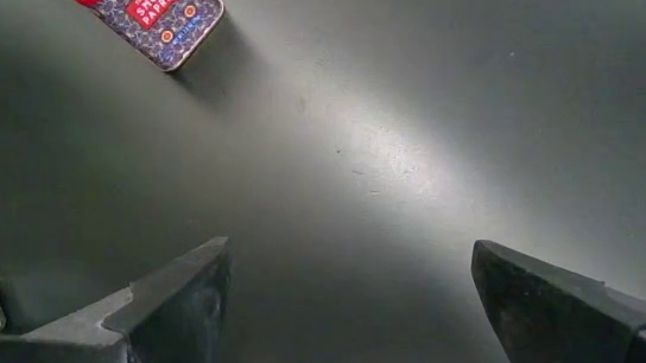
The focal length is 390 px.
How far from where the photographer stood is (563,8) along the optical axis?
0.23 meters

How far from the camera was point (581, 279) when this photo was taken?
0.08 meters

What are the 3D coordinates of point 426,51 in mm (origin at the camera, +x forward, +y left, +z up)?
(239, -64, 80)

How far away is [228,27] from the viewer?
0.27m

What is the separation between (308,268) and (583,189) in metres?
0.16

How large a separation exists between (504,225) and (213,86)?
20.3 centimetres

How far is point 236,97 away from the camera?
0.26 meters

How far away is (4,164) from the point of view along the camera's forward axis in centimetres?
28.0

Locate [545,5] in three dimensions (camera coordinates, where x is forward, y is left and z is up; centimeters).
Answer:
(23.1, -13.3, 10.5)

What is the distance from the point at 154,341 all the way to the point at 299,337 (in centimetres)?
16.4

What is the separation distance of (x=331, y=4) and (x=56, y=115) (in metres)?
0.22

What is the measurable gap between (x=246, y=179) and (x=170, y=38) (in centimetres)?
10.6

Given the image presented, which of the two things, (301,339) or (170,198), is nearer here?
(301,339)

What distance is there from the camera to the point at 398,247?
21.8cm

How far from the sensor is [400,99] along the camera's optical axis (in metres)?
0.24

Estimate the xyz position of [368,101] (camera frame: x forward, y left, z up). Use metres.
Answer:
(0.239, -0.028, 0.050)

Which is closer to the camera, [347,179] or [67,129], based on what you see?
[347,179]

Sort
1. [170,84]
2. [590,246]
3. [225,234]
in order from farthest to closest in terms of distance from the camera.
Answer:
[170,84] > [225,234] > [590,246]

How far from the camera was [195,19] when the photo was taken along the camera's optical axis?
25.6 cm

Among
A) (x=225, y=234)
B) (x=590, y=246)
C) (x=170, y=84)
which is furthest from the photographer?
(x=170, y=84)

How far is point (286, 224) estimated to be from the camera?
9.15 inches

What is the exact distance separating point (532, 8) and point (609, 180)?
0.11 metres

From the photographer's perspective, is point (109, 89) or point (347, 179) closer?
point (347, 179)
